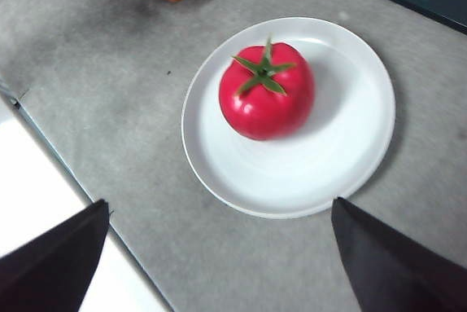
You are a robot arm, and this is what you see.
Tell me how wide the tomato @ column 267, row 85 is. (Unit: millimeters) 76 mm
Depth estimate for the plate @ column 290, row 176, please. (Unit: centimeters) 31.1 cm
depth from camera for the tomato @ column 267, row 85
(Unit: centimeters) 27.7 cm
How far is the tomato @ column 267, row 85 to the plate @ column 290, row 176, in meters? 0.085 m
